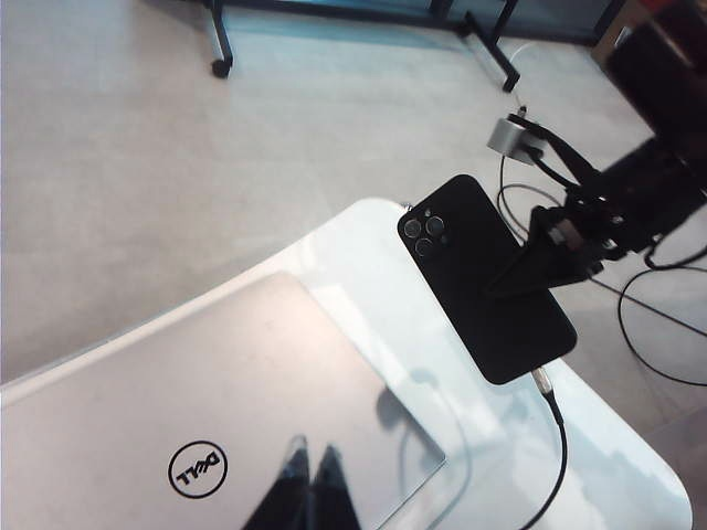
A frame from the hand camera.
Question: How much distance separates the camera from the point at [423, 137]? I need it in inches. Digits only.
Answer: 74.7

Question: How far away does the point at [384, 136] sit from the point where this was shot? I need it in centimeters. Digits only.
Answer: 183.2

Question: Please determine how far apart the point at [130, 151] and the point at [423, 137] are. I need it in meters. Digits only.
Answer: 1.014

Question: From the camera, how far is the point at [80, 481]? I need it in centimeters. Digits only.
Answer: 33.3

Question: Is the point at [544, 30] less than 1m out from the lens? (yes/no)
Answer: No.

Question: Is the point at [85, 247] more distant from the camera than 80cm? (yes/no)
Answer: Yes.

